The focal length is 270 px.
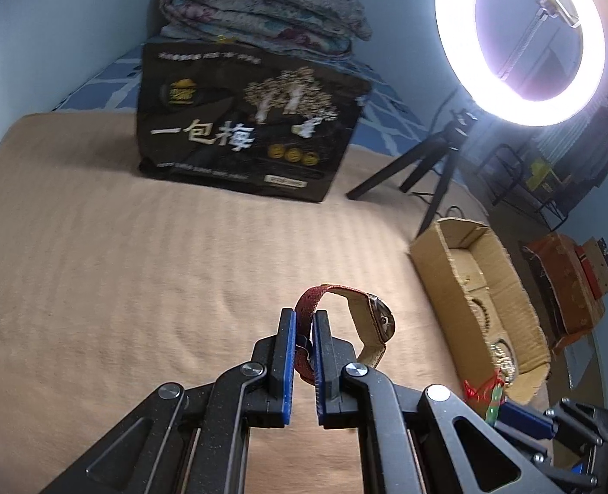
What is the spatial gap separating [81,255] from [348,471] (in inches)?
12.27

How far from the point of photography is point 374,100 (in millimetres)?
768

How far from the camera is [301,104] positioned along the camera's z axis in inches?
9.78

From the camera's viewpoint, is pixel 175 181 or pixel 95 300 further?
pixel 175 181

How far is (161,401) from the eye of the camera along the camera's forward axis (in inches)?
2.27

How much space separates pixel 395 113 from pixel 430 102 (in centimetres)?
108.0

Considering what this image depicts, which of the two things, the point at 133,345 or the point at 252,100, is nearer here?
the point at 133,345

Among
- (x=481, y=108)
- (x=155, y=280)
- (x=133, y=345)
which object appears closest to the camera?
(x=133, y=345)

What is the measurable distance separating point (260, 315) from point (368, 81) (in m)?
0.256

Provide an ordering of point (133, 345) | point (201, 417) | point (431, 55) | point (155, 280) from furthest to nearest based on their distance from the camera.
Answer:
point (431, 55), point (155, 280), point (133, 345), point (201, 417)

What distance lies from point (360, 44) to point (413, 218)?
1.365 metres

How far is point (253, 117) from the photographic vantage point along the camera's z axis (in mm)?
253

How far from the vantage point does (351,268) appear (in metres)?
0.296

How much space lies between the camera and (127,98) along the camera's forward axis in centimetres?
35.9

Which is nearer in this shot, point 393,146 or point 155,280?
point 155,280

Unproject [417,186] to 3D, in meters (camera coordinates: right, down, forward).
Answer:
(0.217, -0.117, 0.470)

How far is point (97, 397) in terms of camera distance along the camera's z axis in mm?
133

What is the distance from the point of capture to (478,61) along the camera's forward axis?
181 mm

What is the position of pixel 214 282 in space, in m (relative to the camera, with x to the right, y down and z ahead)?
(-0.081, 0.032, 0.231)

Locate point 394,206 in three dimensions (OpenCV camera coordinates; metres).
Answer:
(0.143, -0.063, 0.401)

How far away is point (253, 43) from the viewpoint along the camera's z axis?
2.367 ft

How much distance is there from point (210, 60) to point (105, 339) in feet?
0.869

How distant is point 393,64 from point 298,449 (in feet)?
5.842
